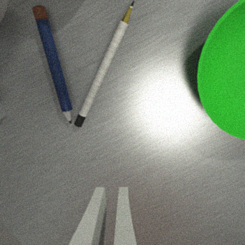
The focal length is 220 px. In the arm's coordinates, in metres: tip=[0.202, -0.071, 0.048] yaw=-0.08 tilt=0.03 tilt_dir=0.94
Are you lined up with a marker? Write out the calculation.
Marker: pixel (53, 60)
Going straight down, the gripper lands at: (118, 128)
Error right in the image ≈ -0.058 m
Error up in the image ≈ 0.072 m
Image right, in the arm's axes = (cos(yaw), sin(yaw)) = (cos(-0.08), sin(-0.08)) = (0.997, -0.080)
Image up, in the arm's axes = (-sin(yaw), cos(yaw)) = (0.080, 0.997)
Move = error right · image right + error up · image up = -0.058 · (0.997, -0.080) + 0.072 · (0.080, 0.997) = (-0.052, 0.076) m
New position = tip + move = (0.202, -0.071) + (-0.052, 0.076) = (0.150, 0.005) m
Distance to move = √((-0.052)² + 0.076²) = 0.092 m
Lined up (within 0.02 m)? 0.092 ≥ 0.02, so no
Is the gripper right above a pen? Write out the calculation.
Pen: pixel (103, 67)
Going straight down, the gripper lands at: (118, 128)
Error right in the image ≈ -0.011 m
Error up in the image ≈ 0.064 m
Image right, in the arm's axes = (cos(yaw), sin(yaw)) = (cos(-0.08), sin(-0.08)) = (0.997, -0.080)
Image up, in the arm's axes = (-sin(yaw), cos(yaw)) = (0.080, 0.997)
Move = error right · image right + error up · image up = -0.011 · (0.997, -0.080) + 0.064 · (0.080, 0.997) = (-0.006, 0.065) m
New position = tip + move = (0.202, -0.071) + (-0.006, 0.065) = (0.196, -0.006) m
Distance to move = √((-0.006)² + 0.065²) = 0.065 m
Lined up (within 0.02 m)? 0.065 ≥ 0.02, so no
